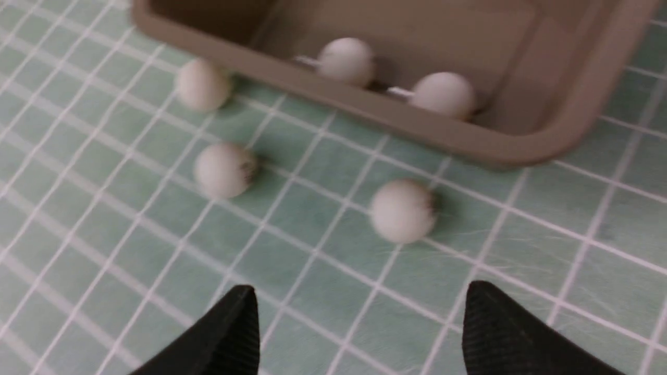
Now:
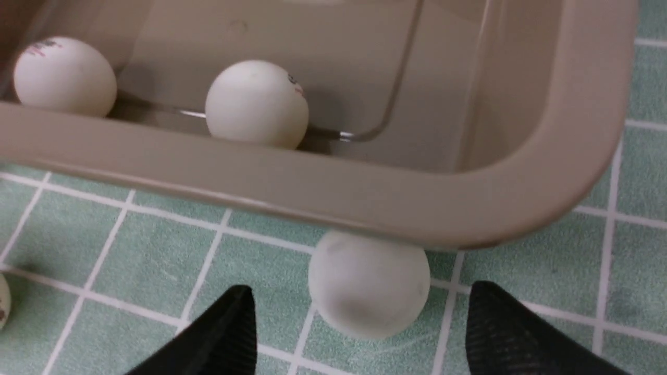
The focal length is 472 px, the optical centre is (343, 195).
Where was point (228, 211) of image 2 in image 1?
[381, 145]
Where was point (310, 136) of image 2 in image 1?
hidden
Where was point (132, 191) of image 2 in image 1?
[327, 124]
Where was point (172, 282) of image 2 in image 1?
[343, 179]
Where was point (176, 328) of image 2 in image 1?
[342, 204]
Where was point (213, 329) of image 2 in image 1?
on the gripper
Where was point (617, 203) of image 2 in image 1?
[620, 177]
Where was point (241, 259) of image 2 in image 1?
[384, 172]
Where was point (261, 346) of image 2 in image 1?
[389, 220]
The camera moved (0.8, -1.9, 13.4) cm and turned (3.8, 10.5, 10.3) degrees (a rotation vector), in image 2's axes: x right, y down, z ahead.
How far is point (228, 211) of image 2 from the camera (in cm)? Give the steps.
In image 1: (381, 145)
Lens distortion: small
Corrected for the turn = (381, 145) rotated by (-3.8, -10.5, -10.3) degrees = (288, 178)
Parallax in x = 288 - 228 = 60 px
Pixels from centre = 288 - 343 = -55 px
Depth = (focal length * move right - pixels from centre * move ahead) / parallax = (472 * 0.8 - (-55) * 13.4) / 60 = (377.6 - (-737)) / 60 = 1114.6 / 60 = 18.6 cm
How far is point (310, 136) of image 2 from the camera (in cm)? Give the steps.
In image 1: hidden, so can't triangulate
Depth by eye ≈ 20.1 cm
